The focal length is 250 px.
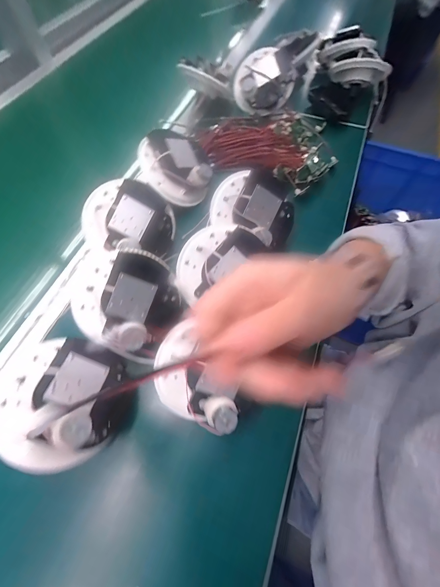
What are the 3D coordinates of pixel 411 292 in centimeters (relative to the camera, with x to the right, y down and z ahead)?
(19.5, -0.1, 25.6)

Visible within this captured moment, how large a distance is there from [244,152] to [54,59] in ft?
2.21

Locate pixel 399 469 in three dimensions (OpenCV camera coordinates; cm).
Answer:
(13.4, 13.2, 18.8)

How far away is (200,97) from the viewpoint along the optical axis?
57.3 cm

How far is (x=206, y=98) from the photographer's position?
568 millimetres

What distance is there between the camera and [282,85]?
0.51 meters

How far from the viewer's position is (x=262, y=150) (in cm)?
46.6

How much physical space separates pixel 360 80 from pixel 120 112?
718 millimetres

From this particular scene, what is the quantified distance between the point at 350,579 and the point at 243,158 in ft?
1.78

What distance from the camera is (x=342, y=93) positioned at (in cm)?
58.8

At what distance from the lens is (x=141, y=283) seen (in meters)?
0.29

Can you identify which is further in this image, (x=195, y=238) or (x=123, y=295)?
(x=195, y=238)

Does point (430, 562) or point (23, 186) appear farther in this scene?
point (23, 186)

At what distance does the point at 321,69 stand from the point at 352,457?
2.689 ft

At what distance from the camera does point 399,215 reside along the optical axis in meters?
0.86

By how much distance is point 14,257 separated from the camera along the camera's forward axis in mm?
1015

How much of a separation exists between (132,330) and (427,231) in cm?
33.0

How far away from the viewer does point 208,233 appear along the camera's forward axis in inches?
12.65

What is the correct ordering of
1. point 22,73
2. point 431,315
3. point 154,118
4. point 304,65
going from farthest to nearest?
point 154,118 > point 22,73 > point 304,65 > point 431,315

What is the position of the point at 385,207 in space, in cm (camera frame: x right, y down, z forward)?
(56.1, -29.0, 85.4)

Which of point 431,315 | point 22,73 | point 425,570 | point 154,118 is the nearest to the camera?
point 425,570

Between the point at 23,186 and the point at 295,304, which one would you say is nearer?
the point at 295,304

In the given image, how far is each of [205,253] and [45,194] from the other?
0.98m
